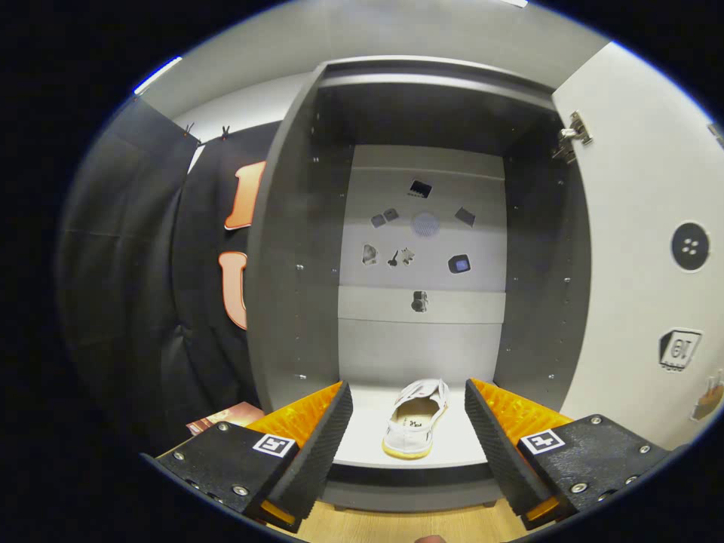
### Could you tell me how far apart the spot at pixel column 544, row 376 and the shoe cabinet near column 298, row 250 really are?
385 millimetres

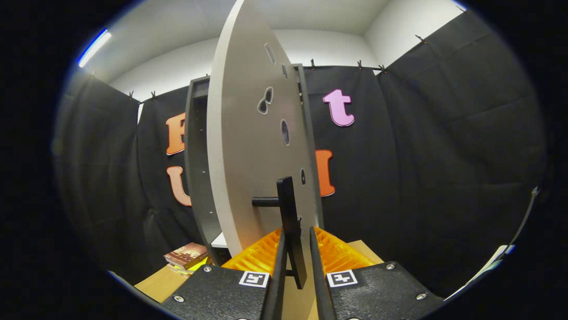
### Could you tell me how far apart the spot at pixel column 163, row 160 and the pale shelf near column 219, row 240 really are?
820 millimetres

